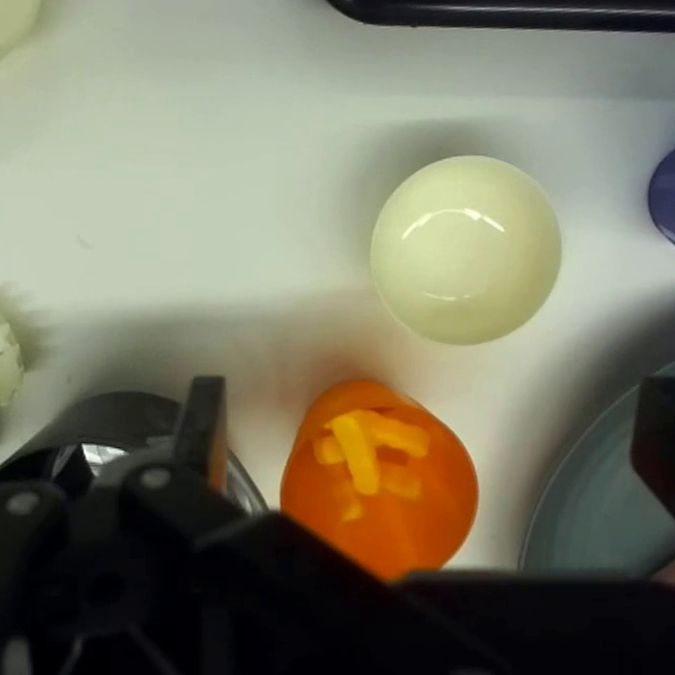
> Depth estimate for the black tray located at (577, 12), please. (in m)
approx. 0.30 meters
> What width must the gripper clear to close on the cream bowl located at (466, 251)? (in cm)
approx. 8 centimeters
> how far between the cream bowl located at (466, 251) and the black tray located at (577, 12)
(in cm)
approx. 11 centimeters
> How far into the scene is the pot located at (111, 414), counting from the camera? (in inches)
approx. 13 inches
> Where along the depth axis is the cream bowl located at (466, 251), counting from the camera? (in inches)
approx. 13 inches
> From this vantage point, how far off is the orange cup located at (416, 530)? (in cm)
approx. 30 centimeters
